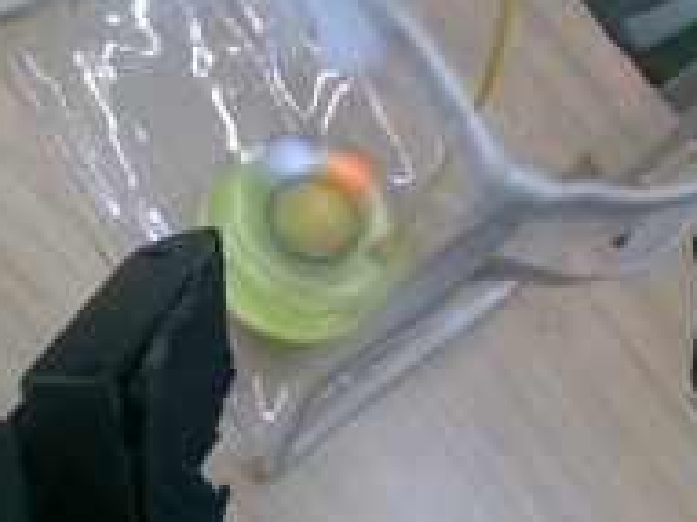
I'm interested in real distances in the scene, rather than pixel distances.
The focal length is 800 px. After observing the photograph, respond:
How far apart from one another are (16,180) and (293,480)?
170 millimetres

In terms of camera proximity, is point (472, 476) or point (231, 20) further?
point (231, 20)

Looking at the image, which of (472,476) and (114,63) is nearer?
(472,476)

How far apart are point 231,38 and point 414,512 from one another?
0.244 m

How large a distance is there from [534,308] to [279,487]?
154mm

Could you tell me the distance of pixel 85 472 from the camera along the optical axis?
2.69 inches

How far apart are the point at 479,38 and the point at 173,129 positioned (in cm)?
19.0

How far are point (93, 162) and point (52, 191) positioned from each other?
0.072ft

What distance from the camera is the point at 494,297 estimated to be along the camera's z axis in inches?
14.93

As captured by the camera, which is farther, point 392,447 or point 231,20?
point 231,20

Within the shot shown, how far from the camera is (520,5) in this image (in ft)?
1.567

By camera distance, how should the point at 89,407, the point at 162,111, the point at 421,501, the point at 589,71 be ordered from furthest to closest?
the point at 589,71, the point at 162,111, the point at 421,501, the point at 89,407

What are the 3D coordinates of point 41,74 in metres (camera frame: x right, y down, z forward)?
(-0.137, -0.084, 0.363)

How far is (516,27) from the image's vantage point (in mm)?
468

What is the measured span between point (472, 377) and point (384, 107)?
147 millimetres

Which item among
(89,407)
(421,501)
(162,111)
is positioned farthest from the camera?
(162,111)

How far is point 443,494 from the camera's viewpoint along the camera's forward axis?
1.130ft

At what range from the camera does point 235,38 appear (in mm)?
402

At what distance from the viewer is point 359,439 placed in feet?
1.125

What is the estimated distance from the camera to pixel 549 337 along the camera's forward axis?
1.283ft

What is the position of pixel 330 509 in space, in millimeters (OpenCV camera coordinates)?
(-7, 100, 328)

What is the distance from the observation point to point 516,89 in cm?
44.8

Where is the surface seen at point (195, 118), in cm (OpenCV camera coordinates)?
(-7.2, -6.8, 37.8)
